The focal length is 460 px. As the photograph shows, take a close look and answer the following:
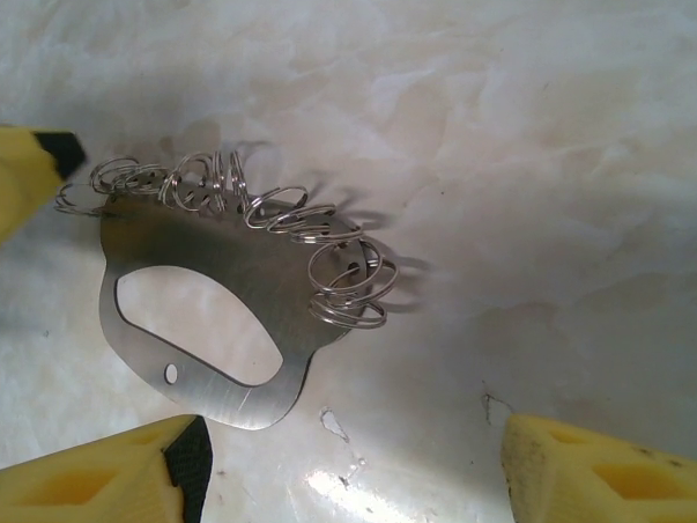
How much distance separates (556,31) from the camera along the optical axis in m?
0.121

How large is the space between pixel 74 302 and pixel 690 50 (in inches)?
10.08

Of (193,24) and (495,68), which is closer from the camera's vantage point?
(495,68)

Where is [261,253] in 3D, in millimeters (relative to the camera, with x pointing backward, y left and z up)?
(-163, 31, 3)

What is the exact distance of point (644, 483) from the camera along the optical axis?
7.0cm

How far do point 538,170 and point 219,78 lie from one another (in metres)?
0.138

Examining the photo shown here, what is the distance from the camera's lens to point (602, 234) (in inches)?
4.26

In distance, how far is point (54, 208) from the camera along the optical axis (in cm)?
24.7

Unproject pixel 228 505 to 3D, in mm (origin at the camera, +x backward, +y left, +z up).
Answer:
(-155, 41, -84)

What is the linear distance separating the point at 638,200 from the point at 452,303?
0.051 meters

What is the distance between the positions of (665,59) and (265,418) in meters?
0.151

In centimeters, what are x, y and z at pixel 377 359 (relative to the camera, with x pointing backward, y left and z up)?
(-13.4, -0.9, -2.9)

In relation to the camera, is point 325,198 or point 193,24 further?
point 193,24

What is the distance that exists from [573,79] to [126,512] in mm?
133

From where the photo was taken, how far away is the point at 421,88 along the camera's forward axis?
140 millimetres

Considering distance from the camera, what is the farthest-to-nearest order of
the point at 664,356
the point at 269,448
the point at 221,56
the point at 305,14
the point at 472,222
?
the point at 221,56 > the point at 305,14 > the point at 269,448 > the point at 472,222 > the point at 664,356

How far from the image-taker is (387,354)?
13.2cm

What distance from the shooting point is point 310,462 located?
140 mm

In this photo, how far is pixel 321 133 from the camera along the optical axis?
0.158m

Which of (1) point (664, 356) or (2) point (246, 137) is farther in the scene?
(2) point (246, 137)

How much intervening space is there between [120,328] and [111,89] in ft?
0.412

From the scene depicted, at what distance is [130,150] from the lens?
219mm

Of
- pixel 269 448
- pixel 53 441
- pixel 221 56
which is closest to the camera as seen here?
pixel 269 448
